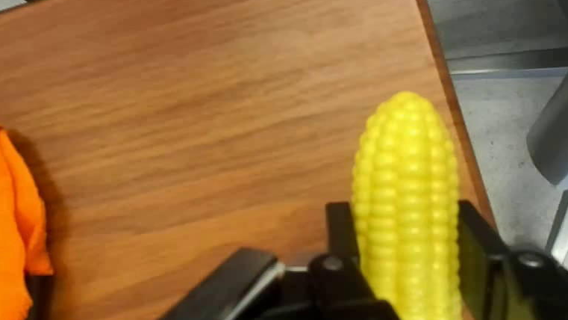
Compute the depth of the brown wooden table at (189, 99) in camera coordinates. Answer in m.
Approximately 0.254 metres

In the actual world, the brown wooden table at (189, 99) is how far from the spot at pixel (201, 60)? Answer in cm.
Approximately 1.9 centimetres

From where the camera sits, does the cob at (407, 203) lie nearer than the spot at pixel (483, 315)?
No

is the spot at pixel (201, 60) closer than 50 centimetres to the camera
Yes

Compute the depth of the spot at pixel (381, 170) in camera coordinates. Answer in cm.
Approximately 15.7 centimetres

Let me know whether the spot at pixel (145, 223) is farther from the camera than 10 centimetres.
Yes

